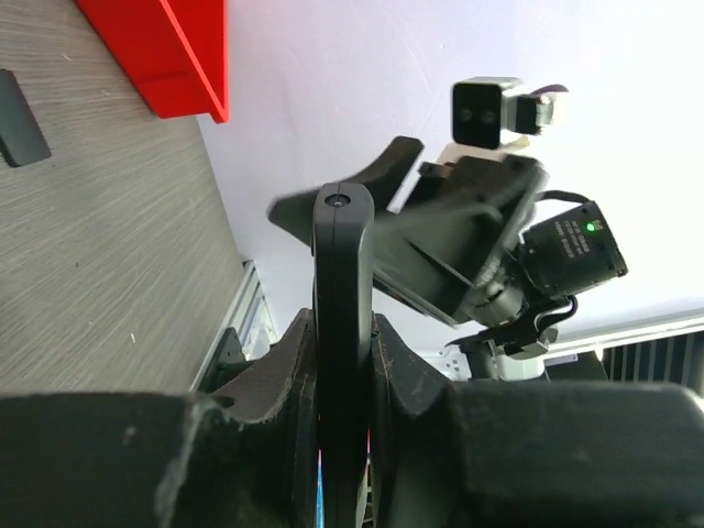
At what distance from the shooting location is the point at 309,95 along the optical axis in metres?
0.68

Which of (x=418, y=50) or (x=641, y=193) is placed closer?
(x=418, y=50)

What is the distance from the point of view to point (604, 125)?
705 millimetres

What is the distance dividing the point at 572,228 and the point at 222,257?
47.6cm

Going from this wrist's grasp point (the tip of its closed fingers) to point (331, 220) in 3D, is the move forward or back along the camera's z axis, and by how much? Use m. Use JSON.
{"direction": "back", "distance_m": 0.061}

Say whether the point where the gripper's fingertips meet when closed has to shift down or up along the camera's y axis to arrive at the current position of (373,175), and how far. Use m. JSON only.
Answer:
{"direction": "up", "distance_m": 0.075}

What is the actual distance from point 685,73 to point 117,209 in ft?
2.72

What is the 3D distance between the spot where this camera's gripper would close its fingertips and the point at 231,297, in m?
0.51

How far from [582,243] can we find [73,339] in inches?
13.69

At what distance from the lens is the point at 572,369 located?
0.98 m

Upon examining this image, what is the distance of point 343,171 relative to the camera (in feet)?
2.38

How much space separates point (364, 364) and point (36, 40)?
1.207 ft

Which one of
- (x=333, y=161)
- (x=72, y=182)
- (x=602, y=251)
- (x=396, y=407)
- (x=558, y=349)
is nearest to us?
(x=396, y=407)

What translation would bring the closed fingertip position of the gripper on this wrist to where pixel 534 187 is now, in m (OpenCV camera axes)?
(0.100, -0.060, 0.080)

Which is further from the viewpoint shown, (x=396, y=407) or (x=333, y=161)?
(x=333, y=161)

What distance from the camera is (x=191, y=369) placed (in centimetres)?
46.0

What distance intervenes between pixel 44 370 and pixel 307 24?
0.58m

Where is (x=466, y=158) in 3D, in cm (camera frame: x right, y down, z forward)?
(7.1, -6.7, 26.9)

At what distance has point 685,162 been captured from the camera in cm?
73.2

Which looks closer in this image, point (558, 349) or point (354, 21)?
point (354, 21)

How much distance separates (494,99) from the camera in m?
0.27

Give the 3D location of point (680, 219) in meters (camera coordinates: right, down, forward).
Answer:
(0.595, -0.085, 0.775)

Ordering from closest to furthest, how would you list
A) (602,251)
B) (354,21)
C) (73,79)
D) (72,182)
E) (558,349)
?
(602,251) → (72,182) → (73,79) → (354,21) → (558,349)

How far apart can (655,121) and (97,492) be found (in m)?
0.89

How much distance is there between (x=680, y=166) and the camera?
0.73m

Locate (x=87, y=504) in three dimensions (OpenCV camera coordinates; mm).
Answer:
(-18, 16, 29)

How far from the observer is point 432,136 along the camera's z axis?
70.8cm
